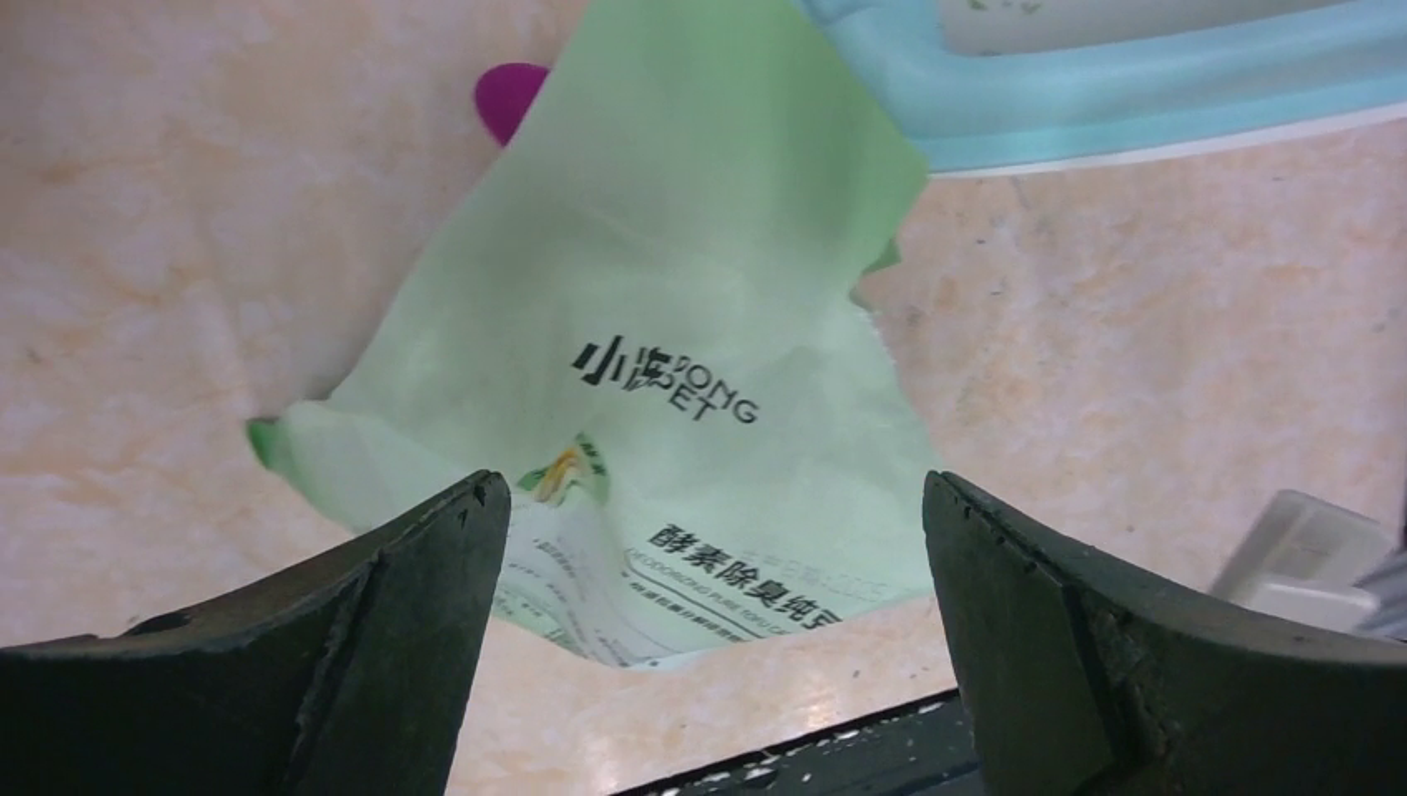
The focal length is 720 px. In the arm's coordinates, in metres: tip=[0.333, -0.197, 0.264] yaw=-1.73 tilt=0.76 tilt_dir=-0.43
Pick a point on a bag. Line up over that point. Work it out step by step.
Bag: at (628, 355)
Spot straight below the gripper: (668, 439)
Gap right in the picture ~ -0.013 m
Gap up in the picture ~ 0.025 m
Picture right, in the arm's axes = (cos(yaw), sin(yaw)) = (cos(-1.73), sin(-1.73)) = (-0.159, -0.987)
Picture up, in the arm's axes = (-sin(yaw), cos(yaw)) = (0.987, -0.159)
Move = gap right * picture right + gap up * picture up = -0.013 * (-0.159, -0.987) + 0.025 * (0.987, -0.159) = (0.027, 0.009) m
New position = tip + move = (0.333, -0.197) + (0.027, 0.009) = (0.360, -0.188) m
Length of the move = sqrt(0.027**2 + 0.009**2) = 0.028 m
Already lined up (within 0.02 m)? 0.028 >= 0.02, so no
